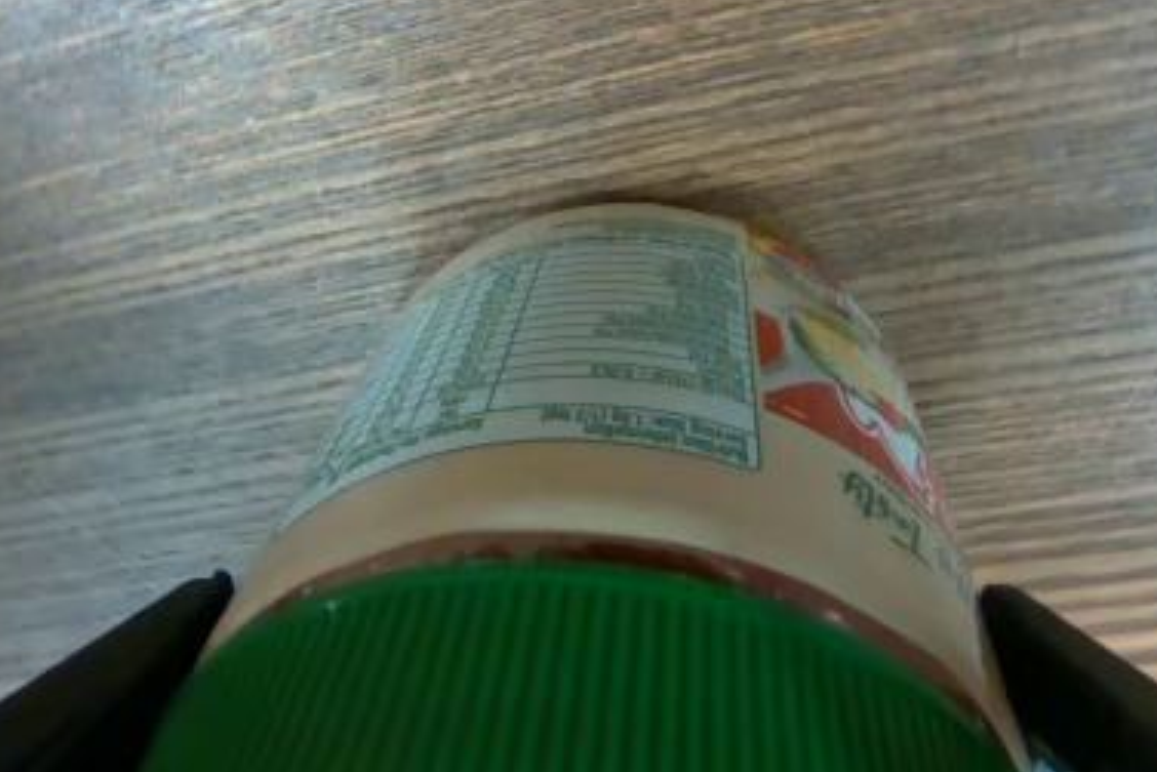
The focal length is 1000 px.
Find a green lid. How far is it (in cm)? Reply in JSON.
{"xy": [484, 693], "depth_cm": 5.5}
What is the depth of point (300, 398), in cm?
13.3
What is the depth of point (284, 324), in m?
0.128
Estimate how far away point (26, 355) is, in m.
0.135
